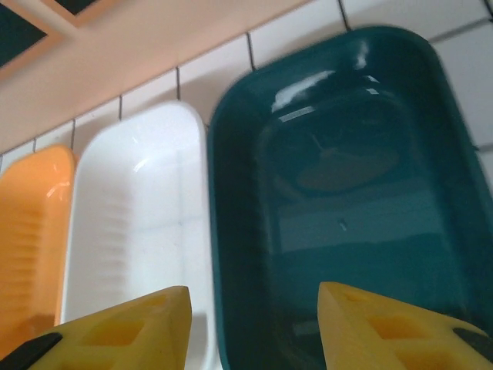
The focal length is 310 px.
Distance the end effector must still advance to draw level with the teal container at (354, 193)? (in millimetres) 145 mm
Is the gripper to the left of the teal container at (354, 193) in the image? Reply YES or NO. YES
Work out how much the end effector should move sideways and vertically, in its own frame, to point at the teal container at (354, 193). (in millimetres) right by 83 mm; down by 38 mm
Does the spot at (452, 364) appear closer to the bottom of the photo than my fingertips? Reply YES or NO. YES
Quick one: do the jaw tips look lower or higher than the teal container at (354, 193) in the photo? lower
